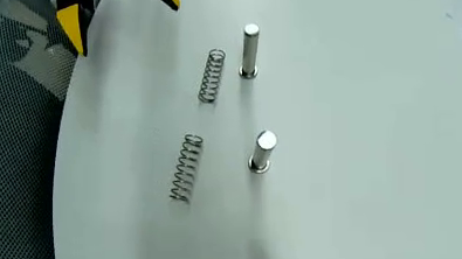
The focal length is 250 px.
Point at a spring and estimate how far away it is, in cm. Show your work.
Location: (183, 186)
Edge pixels: (179, 200), (194, 135)
Size in the image = sqrt((194 - 179)^2 + (200 - 135)^2) = 67 px
Physical size ≈ 5.5 cm
Distance = focal length * physical size / size in the image = 250 * 5.5 / 67 = 20.5 cm
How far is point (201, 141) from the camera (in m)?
0.20
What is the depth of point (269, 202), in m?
0.19
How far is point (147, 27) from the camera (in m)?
0.24
